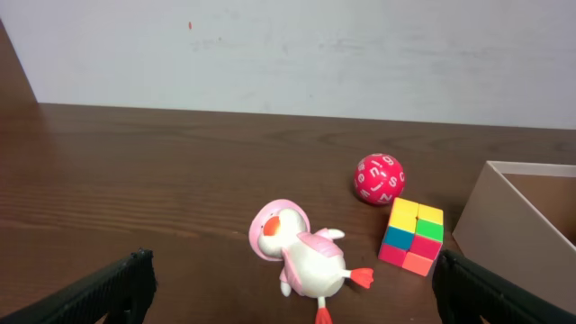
Input: How wide is the red toy, so I know how far to open the claw? Roughly is fine.
Output: ~6 cm
